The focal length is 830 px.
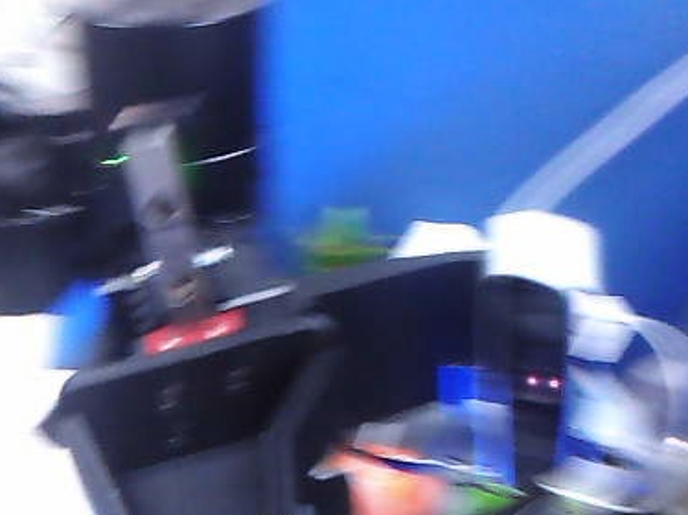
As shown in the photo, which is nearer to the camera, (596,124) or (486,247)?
(486,247)

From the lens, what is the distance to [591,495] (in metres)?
0.708

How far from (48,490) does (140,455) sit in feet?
1.604

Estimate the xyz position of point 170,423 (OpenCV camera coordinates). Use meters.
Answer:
(-0.038, 0.036, 0.185)

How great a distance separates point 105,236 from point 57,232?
1.8 cm

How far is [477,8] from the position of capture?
1.877 ft

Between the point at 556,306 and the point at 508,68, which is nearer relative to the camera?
the point at 556,306

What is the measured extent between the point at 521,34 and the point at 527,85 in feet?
0.137

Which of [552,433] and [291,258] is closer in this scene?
[552,433]

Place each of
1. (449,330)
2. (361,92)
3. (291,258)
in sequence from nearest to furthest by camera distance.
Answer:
(449,330), (361,92), (291,258)

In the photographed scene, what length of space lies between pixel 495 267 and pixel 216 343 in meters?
0.071

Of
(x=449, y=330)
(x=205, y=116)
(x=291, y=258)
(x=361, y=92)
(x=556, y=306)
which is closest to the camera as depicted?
(x=556, y=306)

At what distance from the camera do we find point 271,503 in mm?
173

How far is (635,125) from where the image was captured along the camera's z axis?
65.1 cm

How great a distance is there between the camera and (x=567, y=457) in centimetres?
22.6

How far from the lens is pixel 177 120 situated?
0.246 metres

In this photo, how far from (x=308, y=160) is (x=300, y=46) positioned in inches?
3.56

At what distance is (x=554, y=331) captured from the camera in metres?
0.208

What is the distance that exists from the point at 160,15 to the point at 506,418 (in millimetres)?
150

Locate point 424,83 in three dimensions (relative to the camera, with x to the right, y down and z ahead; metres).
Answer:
(0.058, -0.126, 0.599)

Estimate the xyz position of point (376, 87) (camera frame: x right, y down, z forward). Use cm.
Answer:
(2.3, -12.3, 59.5)

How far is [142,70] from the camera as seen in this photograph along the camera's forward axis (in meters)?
0.239

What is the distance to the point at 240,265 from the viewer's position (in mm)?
201
